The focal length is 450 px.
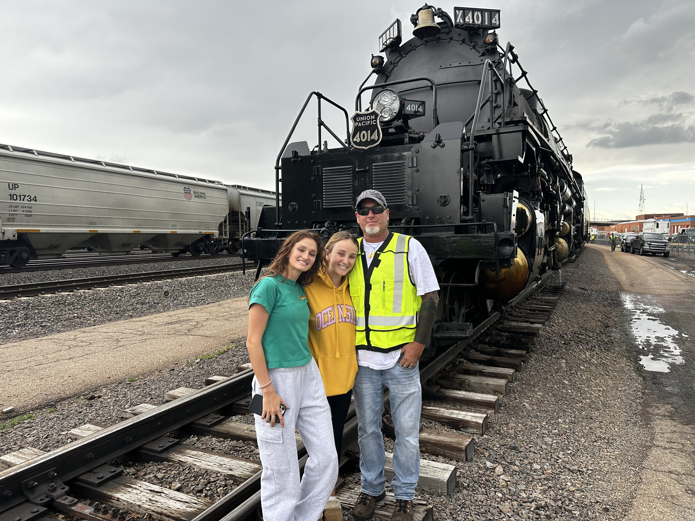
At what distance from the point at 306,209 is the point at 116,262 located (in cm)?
1435

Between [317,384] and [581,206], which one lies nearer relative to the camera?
[317,384]

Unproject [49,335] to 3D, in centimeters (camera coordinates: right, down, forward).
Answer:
(-466, 116, 709)

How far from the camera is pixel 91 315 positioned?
8.27 metres

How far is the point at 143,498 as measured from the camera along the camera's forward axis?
2.58 m

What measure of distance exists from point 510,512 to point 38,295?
9625 mm

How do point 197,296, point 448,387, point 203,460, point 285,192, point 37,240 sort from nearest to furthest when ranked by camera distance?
point 203,460
point 448,387
point 285,192
point 197,296
point 37,240

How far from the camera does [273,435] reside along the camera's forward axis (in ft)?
6.52

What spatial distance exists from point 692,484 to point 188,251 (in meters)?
22.3

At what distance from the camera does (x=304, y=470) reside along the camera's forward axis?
225 centimetres

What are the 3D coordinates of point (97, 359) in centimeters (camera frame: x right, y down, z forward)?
(-315, 124, 573)

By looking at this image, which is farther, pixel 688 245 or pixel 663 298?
pixel 688 245

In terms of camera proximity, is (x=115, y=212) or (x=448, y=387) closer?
(x=448, y=387)

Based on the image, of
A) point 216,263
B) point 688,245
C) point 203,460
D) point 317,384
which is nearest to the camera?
point 317,384

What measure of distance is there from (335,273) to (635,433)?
3164mm

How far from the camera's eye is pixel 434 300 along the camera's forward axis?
7.89 ft

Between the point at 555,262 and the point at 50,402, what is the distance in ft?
29.7

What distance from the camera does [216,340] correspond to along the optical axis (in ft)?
21.6

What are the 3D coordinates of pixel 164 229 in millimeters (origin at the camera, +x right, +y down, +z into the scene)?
(-7624, -1295, 18922)

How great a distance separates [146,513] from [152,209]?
1752cm

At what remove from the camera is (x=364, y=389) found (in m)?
2.45

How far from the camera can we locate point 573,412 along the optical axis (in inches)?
161

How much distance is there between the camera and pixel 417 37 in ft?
21.9
